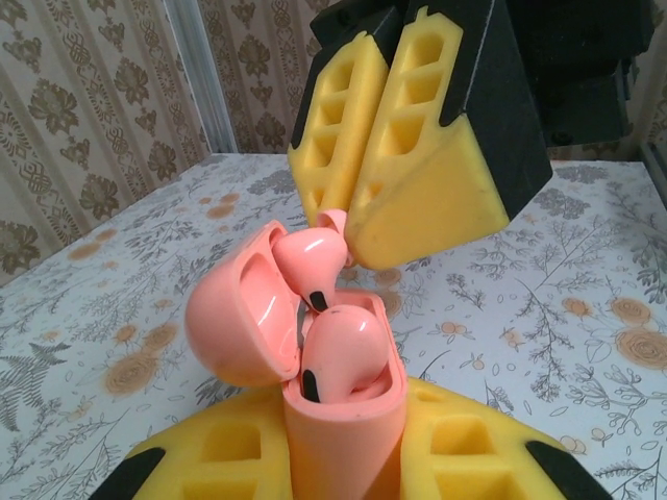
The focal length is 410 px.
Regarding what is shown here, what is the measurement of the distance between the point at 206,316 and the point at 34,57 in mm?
647

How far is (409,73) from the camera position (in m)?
0.10

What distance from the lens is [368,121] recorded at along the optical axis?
0.11m

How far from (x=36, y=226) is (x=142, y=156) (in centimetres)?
20.6

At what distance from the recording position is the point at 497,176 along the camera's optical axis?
0.10 metres

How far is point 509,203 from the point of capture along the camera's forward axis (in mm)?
103

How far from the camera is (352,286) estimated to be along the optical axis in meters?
0.40

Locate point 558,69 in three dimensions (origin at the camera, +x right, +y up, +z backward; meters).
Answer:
(0.065, 0.053, -0.117)

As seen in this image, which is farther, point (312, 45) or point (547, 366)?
point (312, 45)

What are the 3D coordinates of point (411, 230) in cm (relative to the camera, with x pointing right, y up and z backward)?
(1.8, 0.5, -9.8)

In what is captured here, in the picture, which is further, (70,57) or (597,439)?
(70,57)

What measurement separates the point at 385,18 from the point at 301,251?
0.08 m

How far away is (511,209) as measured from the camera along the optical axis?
0.10m

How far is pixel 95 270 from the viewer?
0.48 m

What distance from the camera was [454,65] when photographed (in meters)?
0.09

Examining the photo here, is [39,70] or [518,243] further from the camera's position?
[39,70]

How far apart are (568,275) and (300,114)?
1.089 feet
